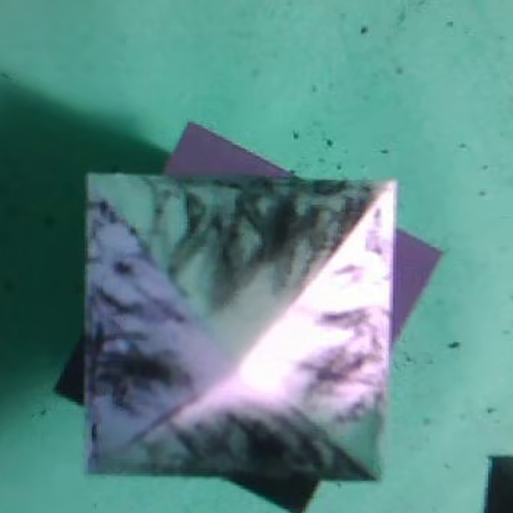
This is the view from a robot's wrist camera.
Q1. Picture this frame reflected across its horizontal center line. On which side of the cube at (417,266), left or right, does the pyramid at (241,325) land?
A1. Left

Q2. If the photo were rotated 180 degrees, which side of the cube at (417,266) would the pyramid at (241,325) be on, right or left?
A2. Right

